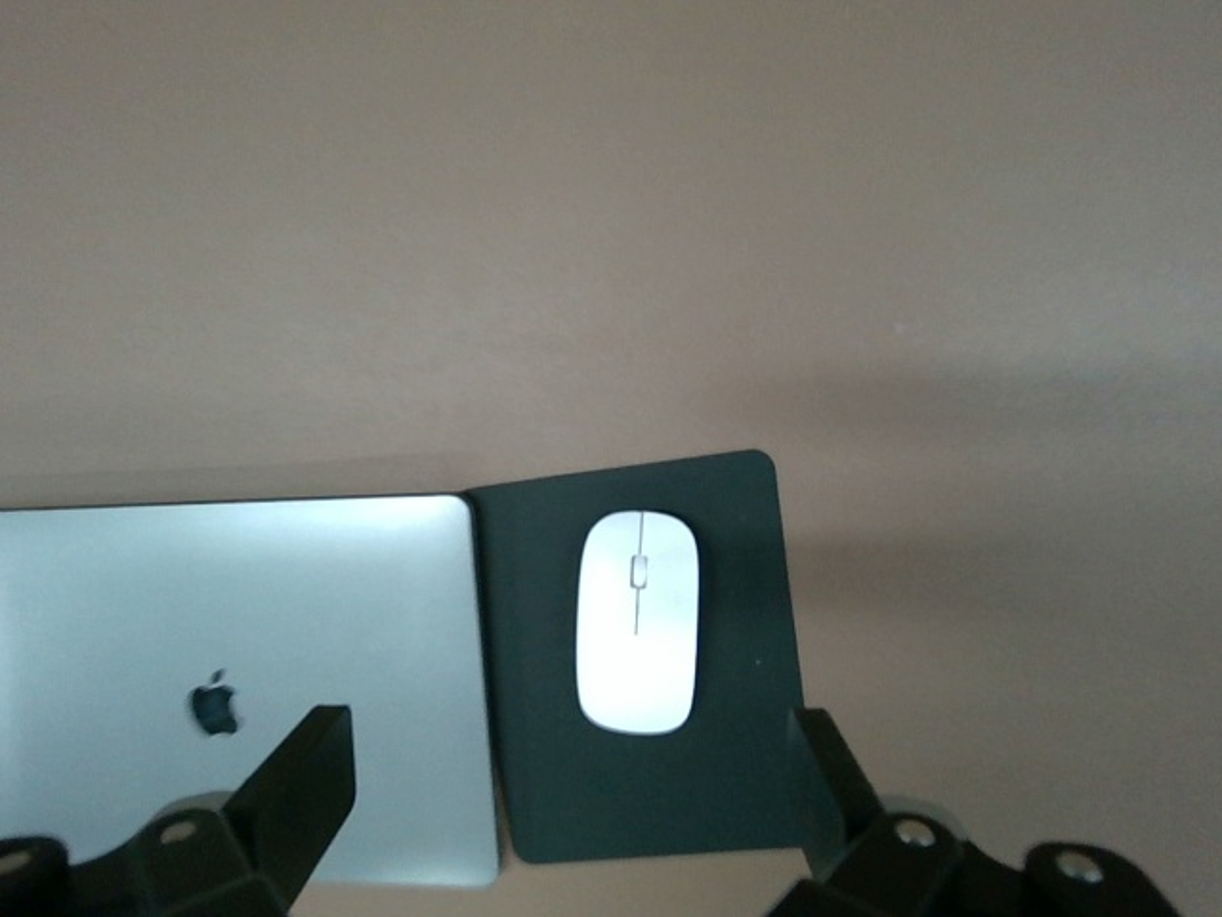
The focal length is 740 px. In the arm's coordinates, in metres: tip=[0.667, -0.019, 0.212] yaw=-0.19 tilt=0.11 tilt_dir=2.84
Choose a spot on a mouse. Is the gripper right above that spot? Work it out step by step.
Mouse: pixel (638, 581)
Going straight down, the gripper lands at: (640, 565)
Error right in the picture ≈ -0.002 m
Error up in the picture ≈ -0.007 m
Picture right, in the arm's axes = (cos(yaw), sin(yaw)) = (cos(-0.19), sin(-0.19)) = (0.982, -0.189)
Picture up, in the arm's axes = (-sin(yaw), cos(yaw)) = (0.189, 0.982)
Move = error right × picture right + error up × picture up = -0.002 × (0.982, -0.189) + (-0.007) × (0.189, 0.982) = (-0.003, -0.006) m
Goal = tip + move = (0.667, -0.019) + (-0.003, -0.006) = (0.664, -0.025) m
Length of the move = √((-0.003)² + (-0.006)²) = 0.007 m
Lined up (within 0.02 m)? 0.007 < 0.02, so yes
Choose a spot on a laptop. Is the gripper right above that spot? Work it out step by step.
Laptop: pixel (176, 635)
Going straight down, the gripper lands at: (640, 565)
Error right in the picture ≈ -0.249 m
Error up in the picture ≈ -0.039 m
Picture right, in the arm's axes = (cos(yaw), sin(yaw)) = (cos(-0.19), sin(-0.19)) = (0.982, -0.189)
Picture up, in the arm's axes = (-sin(yaw), cos(yaw)) = (0.189, 0.982)
Move = error right × picture right + error up × picture up = -0.249 × (0.982, -0.189) + (-0.039) × (0.189, 0.982) = (-0.252, 0.009) m
Goal = tip + move = (0.667, -0.019) + (-0.252, 0.009) = (0.415, -0.010) m
Length of the move = √((-0.252)² + 0.009²) = 0.252 m
Lined up (within 0.02 m)? 0.252 ≥ 0.02, so no
